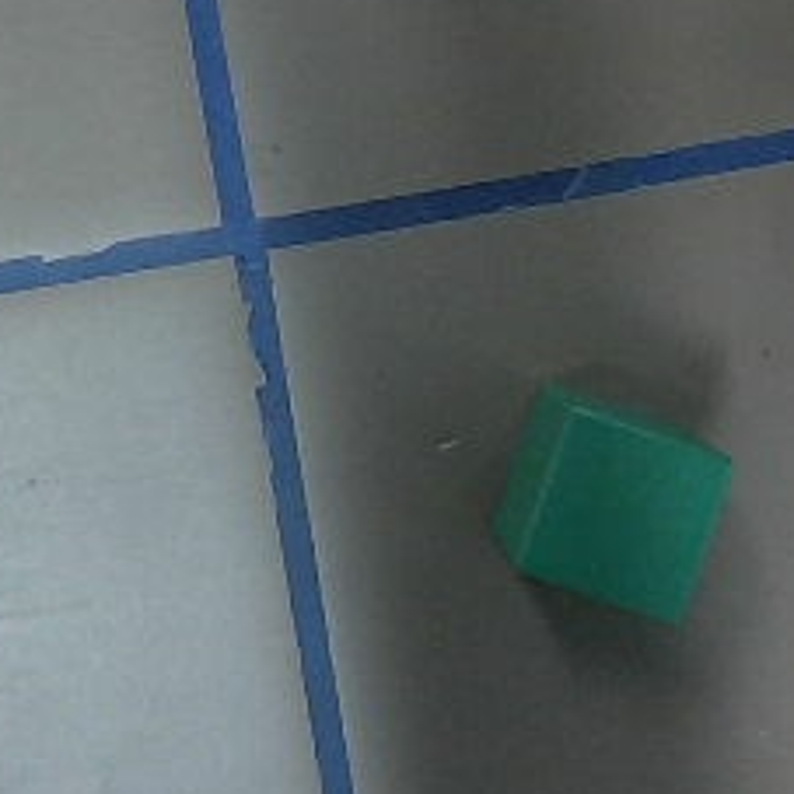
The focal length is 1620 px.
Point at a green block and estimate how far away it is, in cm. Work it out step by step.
Location: (613, 505)
Endpoints: (515, 471), (706, 537)
Span in pixels = √((706 - 515)² + (537 - 471)²) = 202 px
Physical span ≈ 5.6 cm
Distance = focal length × physical span / span in pixels = 1620 × 5.6 / 202 = 44.9 cm
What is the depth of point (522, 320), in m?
0.501
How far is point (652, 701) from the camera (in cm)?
50.5
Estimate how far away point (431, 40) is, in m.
0.497
